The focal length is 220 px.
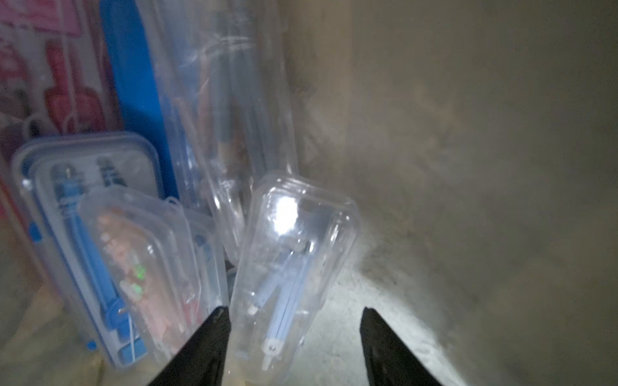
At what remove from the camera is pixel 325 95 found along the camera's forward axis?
0.108 meters

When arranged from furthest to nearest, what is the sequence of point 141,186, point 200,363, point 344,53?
1. point 141,186
2. point 344,53
3. point 200,363

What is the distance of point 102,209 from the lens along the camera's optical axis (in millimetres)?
105

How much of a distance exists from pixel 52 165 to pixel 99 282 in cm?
7.3

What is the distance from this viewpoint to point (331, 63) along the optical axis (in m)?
0.102

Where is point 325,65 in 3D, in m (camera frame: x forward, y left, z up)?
(0.103, -0.008, 0.056)

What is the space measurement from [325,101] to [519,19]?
7.2 centimetres

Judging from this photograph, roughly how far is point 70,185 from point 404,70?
164 millimetres

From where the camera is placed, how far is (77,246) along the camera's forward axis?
0.379 feet

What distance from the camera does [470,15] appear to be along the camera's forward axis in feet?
0.267

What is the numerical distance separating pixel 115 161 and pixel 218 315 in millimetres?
96

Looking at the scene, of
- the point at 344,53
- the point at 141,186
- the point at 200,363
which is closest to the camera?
the point at 200,363

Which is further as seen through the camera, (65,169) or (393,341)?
(65,169)

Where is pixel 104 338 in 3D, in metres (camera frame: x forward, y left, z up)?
(0.140, 0.137, -0.091)

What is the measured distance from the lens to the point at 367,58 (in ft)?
0.318

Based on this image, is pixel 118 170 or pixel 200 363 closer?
pixel 200 363

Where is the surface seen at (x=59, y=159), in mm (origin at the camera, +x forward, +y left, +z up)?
(97, 116, 15)

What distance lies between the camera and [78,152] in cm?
10.1

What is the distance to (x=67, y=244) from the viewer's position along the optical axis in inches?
4.40

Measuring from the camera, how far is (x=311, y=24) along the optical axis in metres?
0.098

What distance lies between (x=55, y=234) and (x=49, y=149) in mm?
42

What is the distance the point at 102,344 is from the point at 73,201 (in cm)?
10.0

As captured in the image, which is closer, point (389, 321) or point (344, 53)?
point (344, 53)
